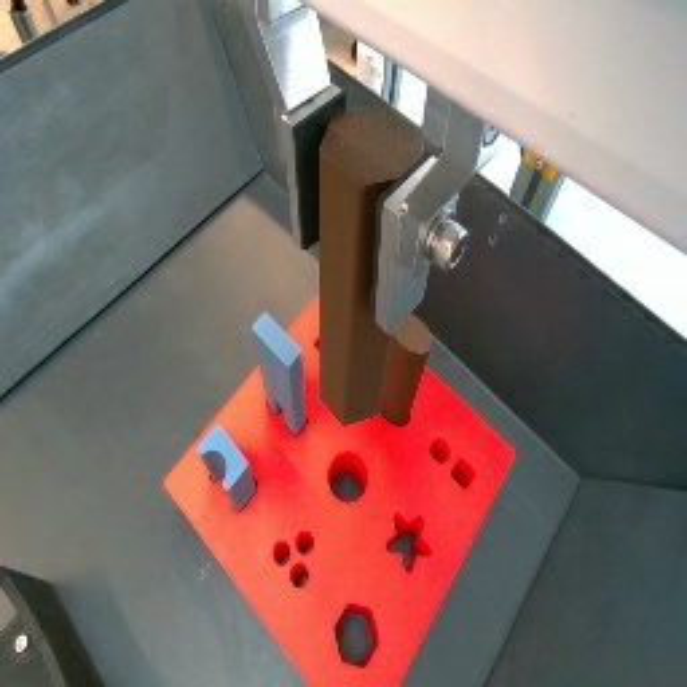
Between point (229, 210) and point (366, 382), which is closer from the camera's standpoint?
point (366, 382)

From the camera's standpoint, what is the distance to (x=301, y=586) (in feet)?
1.220

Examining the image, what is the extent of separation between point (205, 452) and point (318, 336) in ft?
0.490

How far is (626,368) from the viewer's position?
1.109 feet

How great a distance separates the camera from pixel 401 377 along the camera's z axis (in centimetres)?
33.9

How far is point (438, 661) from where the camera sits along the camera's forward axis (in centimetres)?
36.6

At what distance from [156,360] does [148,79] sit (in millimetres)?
262

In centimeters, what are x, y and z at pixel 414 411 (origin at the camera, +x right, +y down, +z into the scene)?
(7.6, 4.9, 40.3)

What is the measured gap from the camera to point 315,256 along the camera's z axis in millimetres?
536

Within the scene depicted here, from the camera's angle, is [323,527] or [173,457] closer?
[323,527]

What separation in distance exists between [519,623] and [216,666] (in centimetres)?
27.0

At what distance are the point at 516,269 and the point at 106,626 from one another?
43.5 centimetres

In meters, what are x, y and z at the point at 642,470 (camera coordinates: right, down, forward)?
(0.283, 0.088, 0.382)

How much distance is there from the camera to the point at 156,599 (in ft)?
1.246

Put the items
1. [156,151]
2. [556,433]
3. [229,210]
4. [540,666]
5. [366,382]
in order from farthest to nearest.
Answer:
1. [229,210]
2. [156,151]
3. [556,433]
4. [540,666]
5. [366,382]

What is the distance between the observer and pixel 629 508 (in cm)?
38.1

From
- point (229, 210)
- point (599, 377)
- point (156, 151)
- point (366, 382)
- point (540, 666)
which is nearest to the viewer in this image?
point (366, 382)

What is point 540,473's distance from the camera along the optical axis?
433mm

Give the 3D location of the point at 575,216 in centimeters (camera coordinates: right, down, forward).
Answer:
(32.6, -13.0, 56.5)

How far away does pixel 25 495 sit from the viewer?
412 millimetres

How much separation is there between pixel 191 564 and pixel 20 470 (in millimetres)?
197

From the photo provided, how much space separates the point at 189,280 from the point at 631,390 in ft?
1.543
